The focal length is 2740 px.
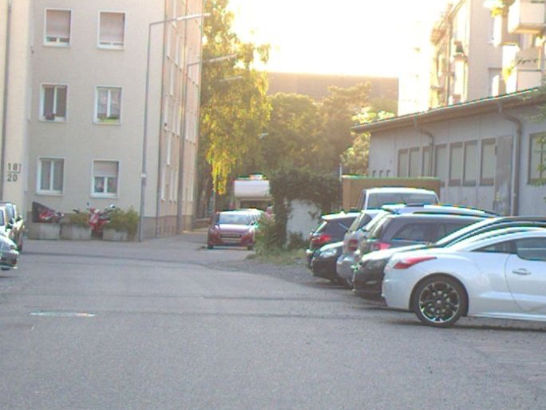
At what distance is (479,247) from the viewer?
35596 mm

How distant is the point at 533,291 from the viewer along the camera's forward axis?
35.2m

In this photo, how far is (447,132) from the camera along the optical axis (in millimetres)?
71303

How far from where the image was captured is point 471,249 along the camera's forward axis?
3546 centimetres

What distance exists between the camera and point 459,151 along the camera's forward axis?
69.0 m

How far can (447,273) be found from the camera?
35181mm
